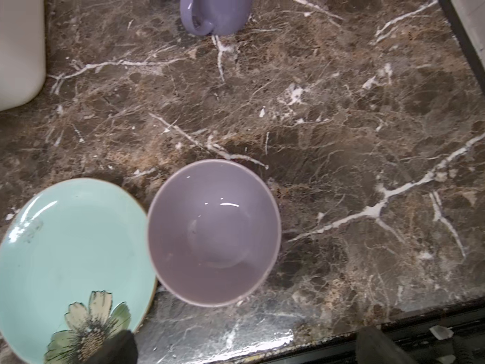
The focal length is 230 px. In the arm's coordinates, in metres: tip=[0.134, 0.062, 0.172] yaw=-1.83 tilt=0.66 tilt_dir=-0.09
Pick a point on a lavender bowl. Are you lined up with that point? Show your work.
Lavender bowl: at (215, 221)
Spot straight below the gripper: (265, 284)
Error right in the image ≈ -0.050 m
Error up in the image ≈ 0.062 m
Image right, in the arm's axes = (cos(yaw), sin(yaw)) = (cos(-1.83), sin(-1.83)) = (-0.256, -0.967)
Image up, in the arm's axes = (-sin(yaw), cos(yaw)) = (0.967, -0.256)
Move = error right × image right + error up × image up = -0.050 × (-0.256, -0.967) + 0.062 × (0.967, -0.256) = (0.073, 0.032) m
Goal = tip + move = (0.134, 0.062) + (0.073, 0.032) = (0.207, 0.094) m
Length of the move = √(0.073² + 0.032²) = 0.080 m
Lined up (within 0.02 m)? 0.080 ≥ 0.02, so no
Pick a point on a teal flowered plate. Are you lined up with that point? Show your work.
Teal flowered plate: at (73, 284)
Spot straight below the gripper: (265, 284)
Error right in the image ≈ -0.227 m
Error up in the image ≈ -0.002 m
Image right, in the arm's axes = (cos(yaw), sin(yaw)) = (cos(-1.83), sin(-1.83)) = (-0.256, -0.967)
Image up, in the arm's axes = (-sin(yaw), cos(yaw)) = (0.967, -0.256)
Move = error right × image right + error up × image up = -0.227 × (-0.256, -0.967) + (-0.002) × (0.967, -0.256) = (0.056, 0.220) m
Goal = tip + move = (0.134, 0.062) + (0.056, 0.220) = (0.190, 0.282) m
Length of the move = √(0.056² + 0.220²) = 0.227 m
Lined up (within 0.02 m)? 0.227 ≥ 0.02, so no
